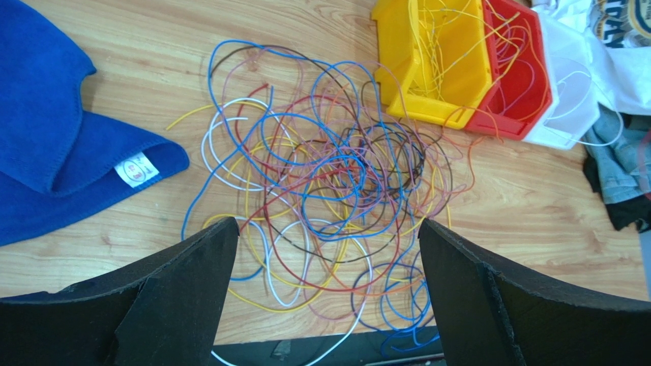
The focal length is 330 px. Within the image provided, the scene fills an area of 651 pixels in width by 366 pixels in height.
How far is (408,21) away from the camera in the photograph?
1.190 ft

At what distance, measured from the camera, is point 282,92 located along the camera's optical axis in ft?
1.179

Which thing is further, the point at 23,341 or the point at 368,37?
the point at 368,37

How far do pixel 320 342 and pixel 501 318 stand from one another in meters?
0.295

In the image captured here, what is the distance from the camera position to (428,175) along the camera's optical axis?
430mm

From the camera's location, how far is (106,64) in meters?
0.289

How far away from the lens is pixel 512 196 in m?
0.500

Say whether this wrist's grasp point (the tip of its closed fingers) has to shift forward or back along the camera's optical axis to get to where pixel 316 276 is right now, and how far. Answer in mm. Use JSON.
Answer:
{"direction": "forward", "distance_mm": 192}

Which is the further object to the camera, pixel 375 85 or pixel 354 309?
pixel 375 85

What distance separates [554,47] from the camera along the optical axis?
50.1 centimetres

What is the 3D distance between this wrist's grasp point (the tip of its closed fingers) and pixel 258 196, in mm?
194

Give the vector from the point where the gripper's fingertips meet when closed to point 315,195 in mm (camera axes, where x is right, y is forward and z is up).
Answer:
(-14, 176, 9)

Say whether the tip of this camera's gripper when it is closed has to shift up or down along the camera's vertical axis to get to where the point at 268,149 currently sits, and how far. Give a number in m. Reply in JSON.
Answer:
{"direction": "up", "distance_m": 0.057}

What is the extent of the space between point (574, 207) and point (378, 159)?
41.1 cm

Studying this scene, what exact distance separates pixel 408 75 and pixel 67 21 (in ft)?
1.047

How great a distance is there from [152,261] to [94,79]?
269mm

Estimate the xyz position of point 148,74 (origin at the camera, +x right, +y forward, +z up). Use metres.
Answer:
(-0.168, 0.303, 0.103)

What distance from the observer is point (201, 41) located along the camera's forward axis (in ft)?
1.080

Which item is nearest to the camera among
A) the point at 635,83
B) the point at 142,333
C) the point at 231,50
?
the point at 142,333

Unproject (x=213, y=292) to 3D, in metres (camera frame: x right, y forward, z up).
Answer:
(-0.042, 0.118, -0.038)

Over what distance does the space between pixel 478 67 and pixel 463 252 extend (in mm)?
373

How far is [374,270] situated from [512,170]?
0.977 ft

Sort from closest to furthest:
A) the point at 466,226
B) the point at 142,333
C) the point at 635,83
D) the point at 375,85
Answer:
the point at 142,333 < the point at 375,85 < the point at 466,226 < the point at 635,83

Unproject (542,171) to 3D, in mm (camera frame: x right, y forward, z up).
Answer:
(354, 545, 25)

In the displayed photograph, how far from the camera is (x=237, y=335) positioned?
0.983 feet

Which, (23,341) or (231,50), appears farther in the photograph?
(231,50)

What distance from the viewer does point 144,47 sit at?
1.001 feet
